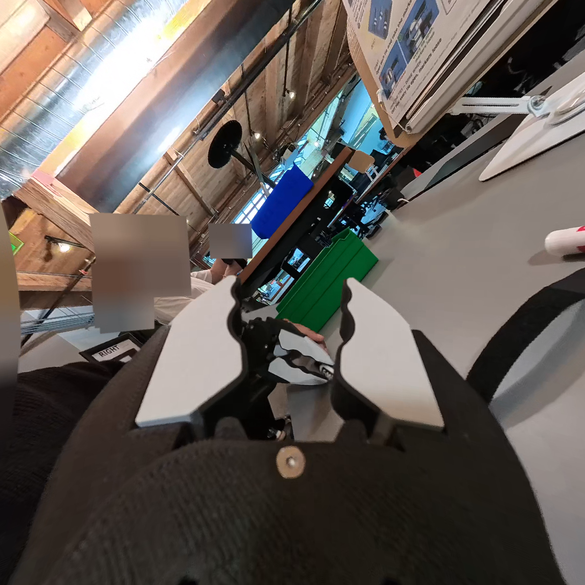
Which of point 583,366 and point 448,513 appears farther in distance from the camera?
point 583,366

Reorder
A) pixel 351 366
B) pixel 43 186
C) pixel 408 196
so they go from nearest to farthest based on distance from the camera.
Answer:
1. pixel 351 366
2. pixel 408 196
3. pixel 43 186

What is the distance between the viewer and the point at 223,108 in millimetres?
3506

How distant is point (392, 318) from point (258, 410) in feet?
1.293

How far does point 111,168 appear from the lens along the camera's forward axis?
7.346ft

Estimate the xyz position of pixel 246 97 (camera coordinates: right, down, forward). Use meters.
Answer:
(-0.838, -3.513, 4.425)

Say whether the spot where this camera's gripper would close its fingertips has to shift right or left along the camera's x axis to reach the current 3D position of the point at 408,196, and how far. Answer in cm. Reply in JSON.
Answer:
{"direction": "right", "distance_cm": 35.2}

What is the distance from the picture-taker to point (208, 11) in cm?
226.5

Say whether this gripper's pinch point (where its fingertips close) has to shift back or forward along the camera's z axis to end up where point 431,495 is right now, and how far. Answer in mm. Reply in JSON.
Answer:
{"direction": "back", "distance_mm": 100}

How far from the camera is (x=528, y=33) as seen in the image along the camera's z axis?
132.6 centimetres

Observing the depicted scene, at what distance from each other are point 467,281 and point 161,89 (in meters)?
3.038

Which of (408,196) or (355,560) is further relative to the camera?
(408,196)

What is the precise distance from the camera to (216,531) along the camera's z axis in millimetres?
41

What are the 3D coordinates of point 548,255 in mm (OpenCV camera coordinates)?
(198, -29, 190)

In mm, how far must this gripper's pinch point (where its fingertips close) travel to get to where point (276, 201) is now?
841

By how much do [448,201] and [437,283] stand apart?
0.799ft

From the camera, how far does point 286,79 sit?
16.393ft

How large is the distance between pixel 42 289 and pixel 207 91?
3163 mm

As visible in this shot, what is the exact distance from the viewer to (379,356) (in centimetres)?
8.1

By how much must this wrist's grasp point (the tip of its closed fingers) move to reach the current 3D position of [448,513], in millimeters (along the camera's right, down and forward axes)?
(28, 46, -102)

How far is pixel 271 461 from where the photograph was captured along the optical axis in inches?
1.99

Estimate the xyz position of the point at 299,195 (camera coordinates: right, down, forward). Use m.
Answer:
(0.028, -0.361, 0.910)

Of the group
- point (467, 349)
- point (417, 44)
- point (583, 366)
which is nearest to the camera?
point (583, 366)

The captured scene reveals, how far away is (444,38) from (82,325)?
521.5 centimetres

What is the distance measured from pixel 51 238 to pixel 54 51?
6.648 ft

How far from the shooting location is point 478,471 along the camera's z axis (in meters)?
0.053

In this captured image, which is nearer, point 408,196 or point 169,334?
point 169,334
